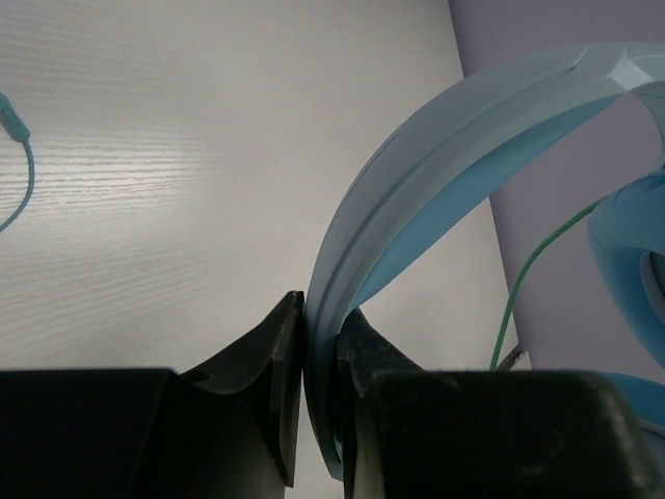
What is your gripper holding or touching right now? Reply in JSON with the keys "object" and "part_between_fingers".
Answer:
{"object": "light blue headphones", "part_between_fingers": "headband"}
I want to know how far the headphones @ (447, 156) is from the camera. I need it in centimeters.
Answer:
9.0 cm
Estimate depth: the spot at pixel (626, 28). I need it in centimeters.
Answer:
55.9 cm
depth of the spot at pixel (107, 165)
I need it in centimeters.
Answer:
25.9 cm
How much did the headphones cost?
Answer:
I can't tell what the headphones cost from this photo.
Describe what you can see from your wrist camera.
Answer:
A pair of light blue headphones is close to the camera on the right, with the headband between my dark gripper fingers. Behind it is a pale surface with a greyish-purple area on the right. A thin blue cable with a small inline piece is at the left, and a green cable is near the ear cup.
